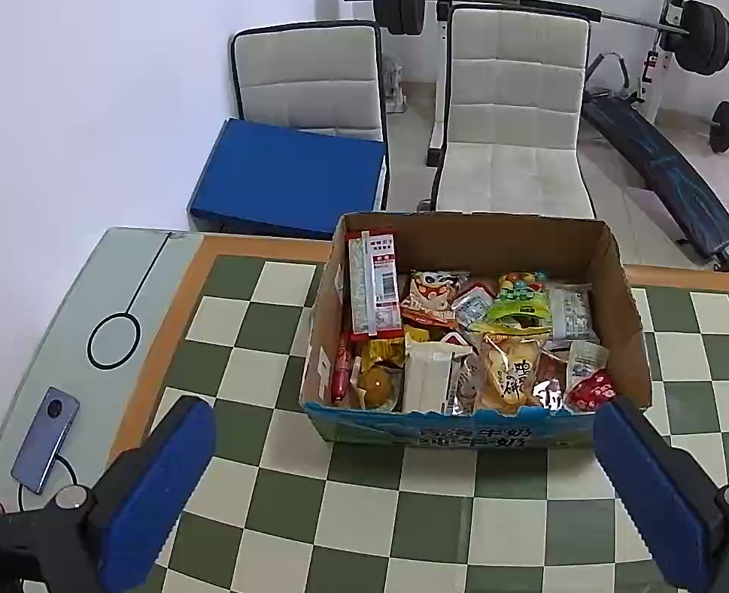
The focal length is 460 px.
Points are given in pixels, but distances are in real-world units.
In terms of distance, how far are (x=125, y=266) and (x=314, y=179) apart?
508 millimetres

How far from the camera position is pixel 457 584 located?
1.248ft

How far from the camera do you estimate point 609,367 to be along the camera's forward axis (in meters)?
0.46

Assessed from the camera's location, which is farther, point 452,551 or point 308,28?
point 308,28

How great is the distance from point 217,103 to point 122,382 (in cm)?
75.6

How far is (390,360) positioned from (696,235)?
1.47 metres

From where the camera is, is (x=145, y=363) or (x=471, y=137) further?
(x=471, y=137)

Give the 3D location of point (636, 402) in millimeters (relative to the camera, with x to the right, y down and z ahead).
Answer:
(259, 108, 382)

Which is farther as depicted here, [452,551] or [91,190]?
[91,190]

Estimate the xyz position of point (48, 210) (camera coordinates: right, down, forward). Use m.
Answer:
(-0.503, -0.124, 0.598)

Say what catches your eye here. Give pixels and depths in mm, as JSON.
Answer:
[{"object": "checkered table", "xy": [399, 551], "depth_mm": 408}]

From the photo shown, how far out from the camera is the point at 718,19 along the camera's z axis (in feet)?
3.64

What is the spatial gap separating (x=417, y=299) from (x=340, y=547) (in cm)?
28.7

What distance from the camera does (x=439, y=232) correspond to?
543mm

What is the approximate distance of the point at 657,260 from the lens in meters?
1.43

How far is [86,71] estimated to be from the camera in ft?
1.97

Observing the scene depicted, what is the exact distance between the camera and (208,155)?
41.06 inches

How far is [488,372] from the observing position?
1.463 feet
